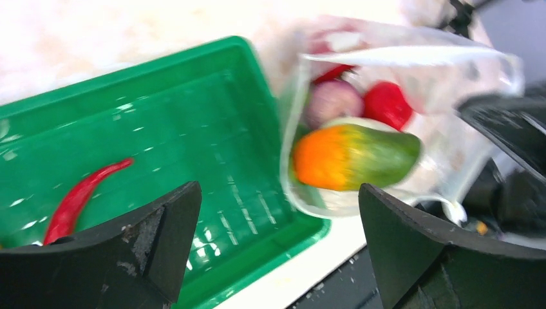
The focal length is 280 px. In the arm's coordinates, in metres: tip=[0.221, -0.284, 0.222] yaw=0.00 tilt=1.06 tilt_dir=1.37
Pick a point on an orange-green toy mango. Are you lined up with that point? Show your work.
Orange-green toy mango: at (354, 158)
Spot straight below the gripper: (223, 194)
Gap right in the picture ≈ 0.089 m
Gap up in the picture ≈ 0.029 m
Picture right, in the arm's axes = (cos(yaw), sin(yaw)) = (cos(0.00), sin(0.00)) = (1.000, 0.000)
Picture up, in the arm's axes = (-sin(yaw), cos(yaw)) = (0.000, 1.000)
Move = gap right × picture right + gap up × picture up = 0.089 × (1.000, 0.000) + 0.029 × (0.000, 1.000) = (0.089, 0.029) m
Target = tip + move = (0.221, -0.284) + (0.089, 0.029) = (0.310, -0.255) m
Distance to move = √(0.089² + 0.029²) = 0.094 m
Lined up (within 0.02 m)? 0.094 ≥ 0.02, so no
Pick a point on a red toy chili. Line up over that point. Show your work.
Red toy chili: at (84, 196)
Spot straight below the gripper: (223, 194)
Gap right in the picture ≈ -0.143 m
Gap up in the picture ≈ -0.003 m
Picture right, in the arm's axes = (cos(yaw), sin(yaw)) = (cos(0.00), sin(0.00)) = (1.000, 0.000)
Picture up, in the arm's axes = (-sin(yaw), cos(yaw)) = (0.000, 1.000)
Move = gap right × picture right + gap up × picture up = -0.143 × (1.000, 0.000) + (-0.003) × (0.000, 1.000) = (-0.143, -0.003) m
Target = tip + move = (0.221, -0.284) + (-0.143, -0.003) = (0.078, -0.287) m
Distance to move = √((-0.143)² + (-0.003)²) = 0.143 m
Lined up before moving (within 0.02 m)? 0.143 ≥ 0.02, so no
